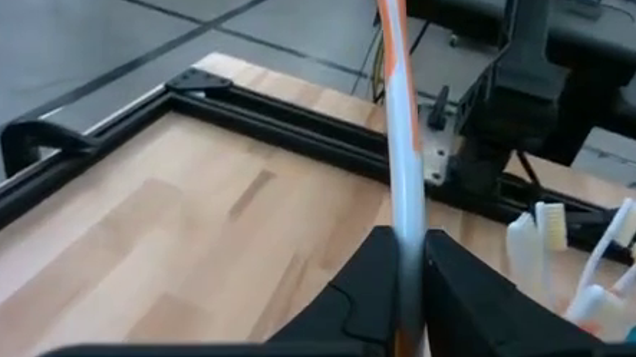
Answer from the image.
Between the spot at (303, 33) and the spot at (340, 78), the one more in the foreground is the spot at (340, 78).
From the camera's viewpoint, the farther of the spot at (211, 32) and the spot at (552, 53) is the spot at (211, 32).
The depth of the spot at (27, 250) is 37.6 cm.
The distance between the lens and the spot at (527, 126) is 43.1 cm.
